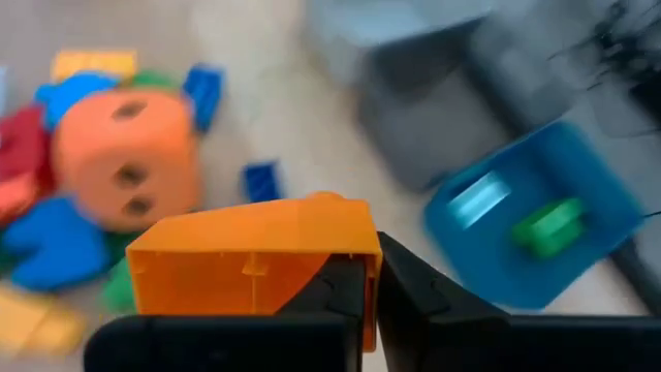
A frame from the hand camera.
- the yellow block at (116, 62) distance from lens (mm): 314
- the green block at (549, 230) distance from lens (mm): 326
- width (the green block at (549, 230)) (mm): 43
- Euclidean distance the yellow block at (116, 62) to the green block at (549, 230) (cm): 44.7
